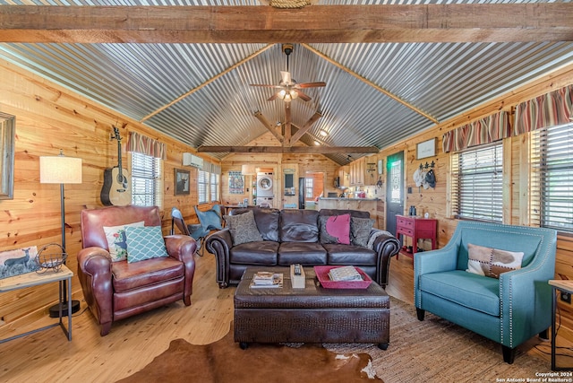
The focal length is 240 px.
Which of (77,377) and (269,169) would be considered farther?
(269,169)

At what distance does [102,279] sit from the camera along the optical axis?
2.03 m

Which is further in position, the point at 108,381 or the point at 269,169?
the point at 269,169

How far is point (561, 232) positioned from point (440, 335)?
1.49 meters

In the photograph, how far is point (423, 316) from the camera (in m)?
2.33

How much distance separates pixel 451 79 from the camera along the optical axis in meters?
2.96

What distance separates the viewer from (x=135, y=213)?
289 cm

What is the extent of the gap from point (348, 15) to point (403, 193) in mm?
4140

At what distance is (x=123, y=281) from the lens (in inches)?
83.3

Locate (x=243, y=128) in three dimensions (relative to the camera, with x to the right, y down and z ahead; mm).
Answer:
(-1280, -1847, 7184)

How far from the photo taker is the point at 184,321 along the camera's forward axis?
2.30 metres

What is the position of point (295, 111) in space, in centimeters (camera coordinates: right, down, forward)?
(25, -230, 702)

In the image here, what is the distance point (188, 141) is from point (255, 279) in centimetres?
476

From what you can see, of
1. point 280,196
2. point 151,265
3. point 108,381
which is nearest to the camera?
point 108,381

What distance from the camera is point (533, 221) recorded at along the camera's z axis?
250cm

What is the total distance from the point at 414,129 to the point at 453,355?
12.3 ft

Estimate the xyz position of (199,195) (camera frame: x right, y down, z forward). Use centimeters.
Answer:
(-249, 10, 696)

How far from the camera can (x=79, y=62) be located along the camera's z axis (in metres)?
2.46

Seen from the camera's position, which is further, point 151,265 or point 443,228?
point 443,228

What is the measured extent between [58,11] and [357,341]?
10.4 feet

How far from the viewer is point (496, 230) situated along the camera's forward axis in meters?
2.31

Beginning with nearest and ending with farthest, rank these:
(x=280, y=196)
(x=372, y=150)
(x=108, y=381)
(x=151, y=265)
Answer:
(x=108, y=381) < (x=151, y=265) < (x=372, y=150) < (x=280, y=196)

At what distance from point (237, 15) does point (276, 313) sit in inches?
85.2
